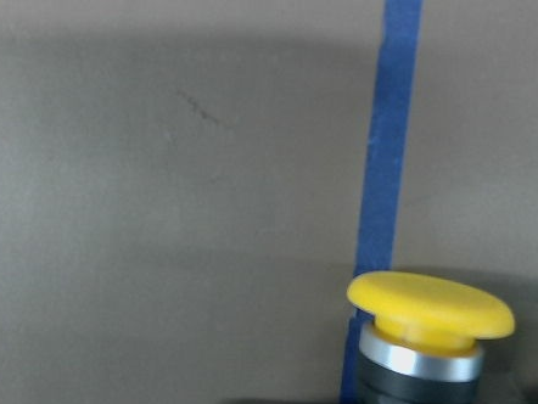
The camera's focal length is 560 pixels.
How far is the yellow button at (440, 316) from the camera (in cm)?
12.8
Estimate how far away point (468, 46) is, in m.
0.154
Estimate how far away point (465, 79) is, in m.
0.154
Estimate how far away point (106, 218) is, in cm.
15.5
